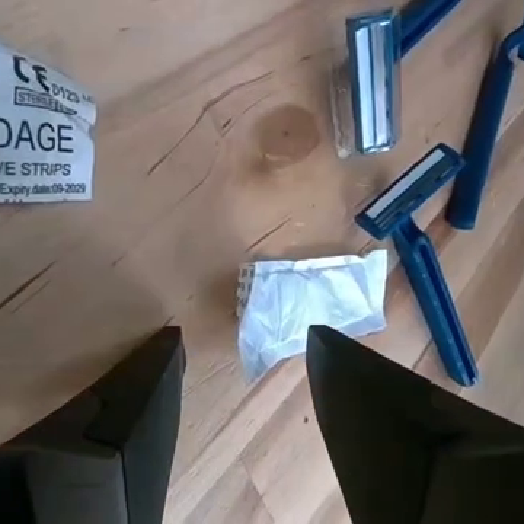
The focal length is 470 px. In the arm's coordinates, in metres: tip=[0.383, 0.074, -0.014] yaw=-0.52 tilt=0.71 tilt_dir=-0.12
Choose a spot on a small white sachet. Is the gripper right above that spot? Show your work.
Small white sachet: pixel (310, 306)
Spot straight below the gripper: (250, 341)
Gap right in the image ≈ 0.018 m
Gap up in the image ≈ 0.006 m
Image right, in the arm's axes = (cos(yaw), sin(yaw)) = (cos(-0.52), sin(-0.52)) = (0.868, -0.497)
Image up, in the arm's axes = (-sin(yaw), cos(yaw)) = (0.497, 0.868)
Move = gap right * image right + gap up * image up = 0.018 * (0.868, -0.497) + 0.006 * (0.497, 0.868) = (0.019, -0.004) m
Target = tip + move = (0.383, 0.074) + (0.019, -0.004) = (0.402, 0.070) m
Length of the move = sqrt(0.019^2 + (-0.004)^2) = 0.019 m
Lined up (within 0.02 m)? 0.019 < 0.02, so yes
